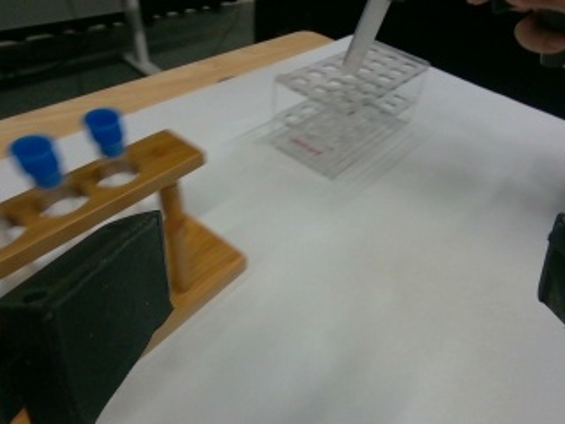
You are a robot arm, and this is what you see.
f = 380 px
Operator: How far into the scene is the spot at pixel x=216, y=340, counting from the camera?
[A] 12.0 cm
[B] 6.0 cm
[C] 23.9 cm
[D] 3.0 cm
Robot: C
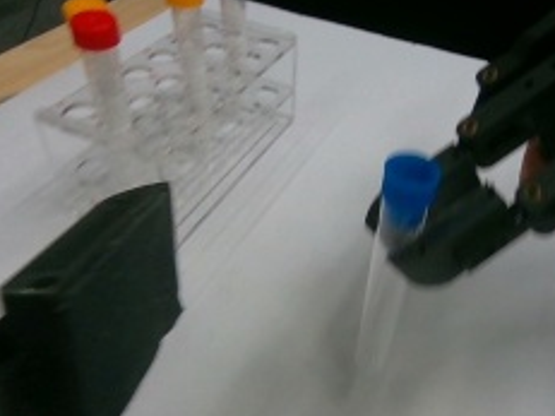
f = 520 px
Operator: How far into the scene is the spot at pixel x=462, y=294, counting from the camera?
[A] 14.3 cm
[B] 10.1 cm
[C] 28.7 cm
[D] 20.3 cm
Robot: C
